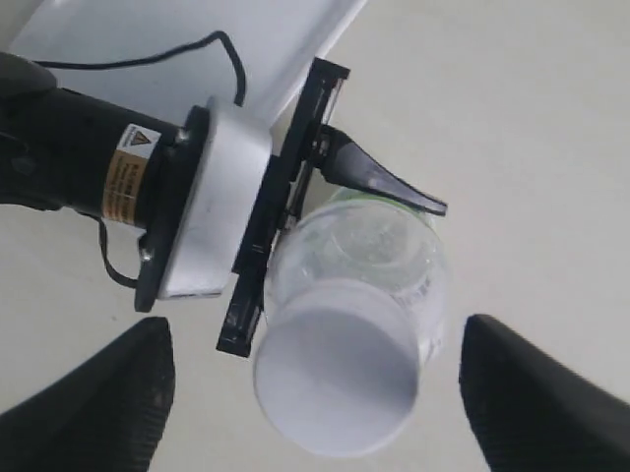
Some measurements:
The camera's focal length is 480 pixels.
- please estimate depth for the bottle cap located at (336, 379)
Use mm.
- 112 millimetres
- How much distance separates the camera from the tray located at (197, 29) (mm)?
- 363 millimetres
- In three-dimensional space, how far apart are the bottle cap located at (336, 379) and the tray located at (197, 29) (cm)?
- 32.1 centimetres
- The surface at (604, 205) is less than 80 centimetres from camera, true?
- Yes
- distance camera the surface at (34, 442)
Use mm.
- 67 millimetres
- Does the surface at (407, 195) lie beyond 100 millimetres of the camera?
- Yes
